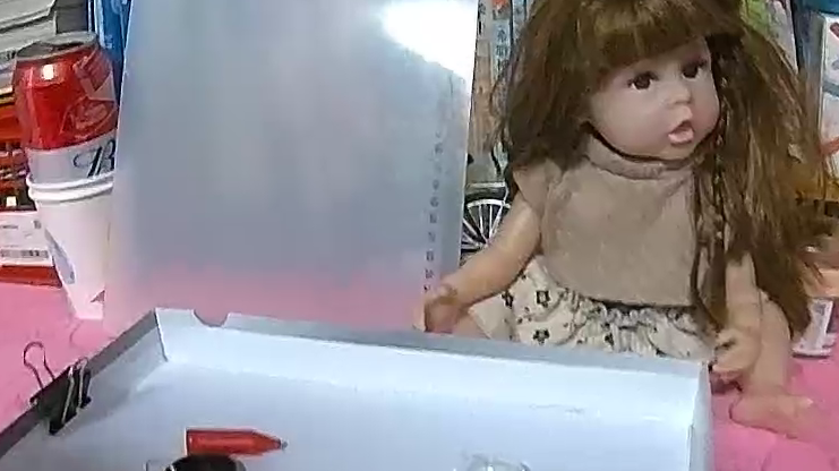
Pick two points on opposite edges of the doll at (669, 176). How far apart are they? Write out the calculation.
Physical size ≈ 18.2 cm
Edge pixels: (501, 126), (826, 223)
Size in pixels = √((826 - 501)² + (223 - 126)²) = 339 px
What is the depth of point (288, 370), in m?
0.437
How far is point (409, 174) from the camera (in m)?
0.472
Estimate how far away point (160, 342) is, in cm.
45.3
